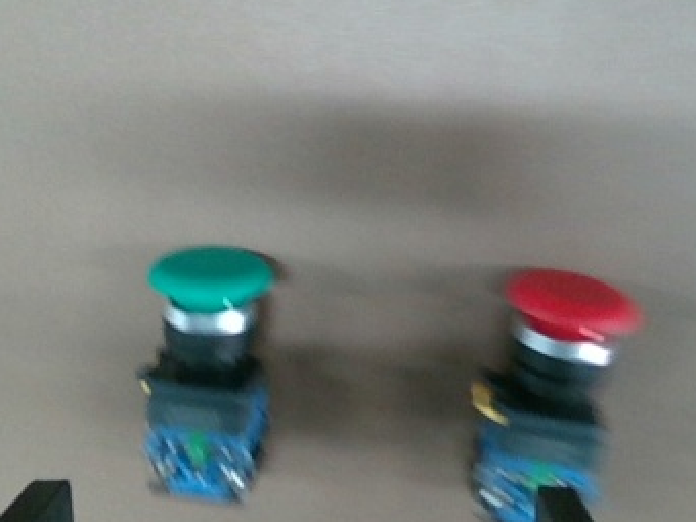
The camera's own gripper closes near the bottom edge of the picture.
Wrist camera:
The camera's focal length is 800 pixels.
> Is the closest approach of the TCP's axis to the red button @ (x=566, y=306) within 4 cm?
no
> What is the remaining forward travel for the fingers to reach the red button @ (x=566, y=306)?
7.8 cm
